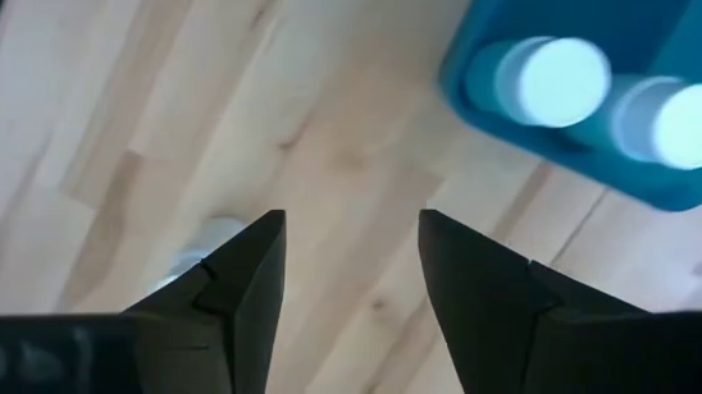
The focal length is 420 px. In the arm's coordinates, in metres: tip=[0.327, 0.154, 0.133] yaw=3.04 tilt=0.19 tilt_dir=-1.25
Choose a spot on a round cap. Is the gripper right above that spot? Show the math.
Round cap: at (692, 131)
Where the gripper would land: (359, 147)
Gap right in the picture ≈ 0.135 m
Gap up in the picture ≈ 0.019 m
Picture right, in the arm's axes = (cos(yaw), sin(yaw)) = (cos(3.04), sin(3.04)) = (-0.995, 0.101)
Picture up, in the arm's axes = (-sin(yaw), cos(yaw)) = (-0.101, -0.995)
Move = gap right · picture right + gap up · picture up = 0.135 · (-0.995, 0.101) + 0.019 · (-0.101, -0.995) = (-0.136, -0.005) m
Target = tip + move = (0.327, 0.154) + (-0.136, -0.005) = (0.191, 0.149) m
Distance to move = √((-0.136)² + (-0.005)²) = 0.136 m
Lined up (within 0.02 m)? 0.136 ≥ 0.02, so no
